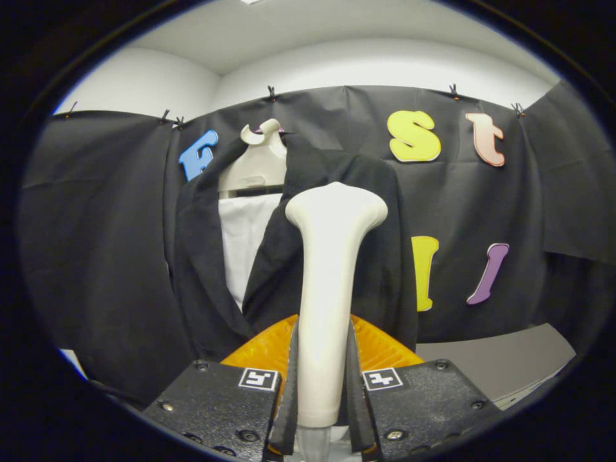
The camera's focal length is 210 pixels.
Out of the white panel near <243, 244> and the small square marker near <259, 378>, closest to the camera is the small square marker.
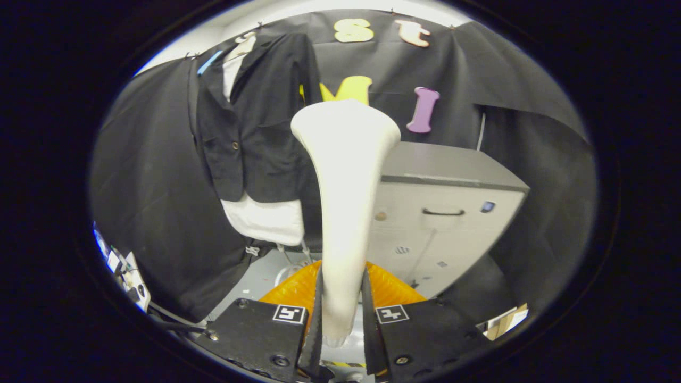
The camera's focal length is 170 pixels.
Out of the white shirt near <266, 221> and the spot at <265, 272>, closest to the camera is the white shirt near <266, 221>.
